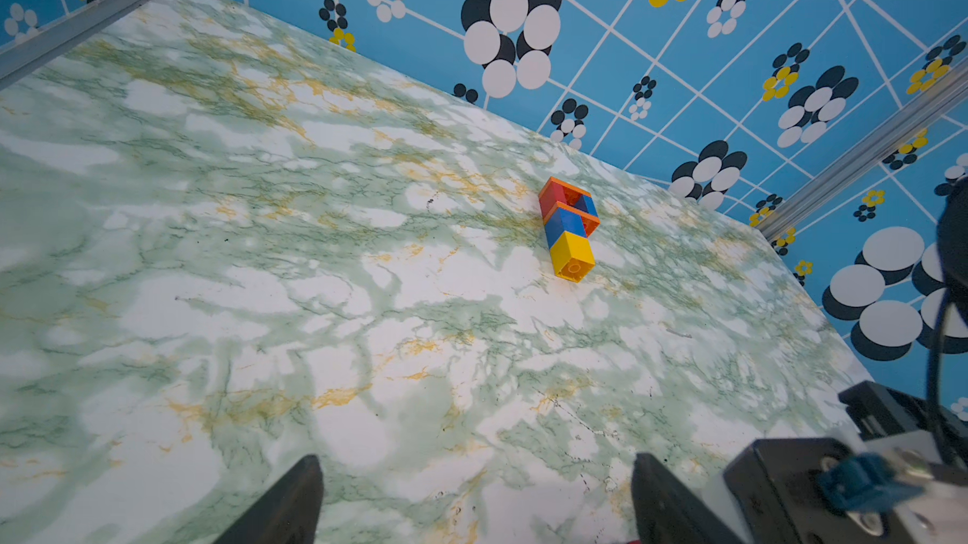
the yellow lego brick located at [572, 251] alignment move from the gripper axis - right by 0.112 m; down by 0.073 m
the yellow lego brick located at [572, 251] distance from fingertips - 0.324 m
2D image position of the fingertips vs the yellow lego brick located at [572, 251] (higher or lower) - lower
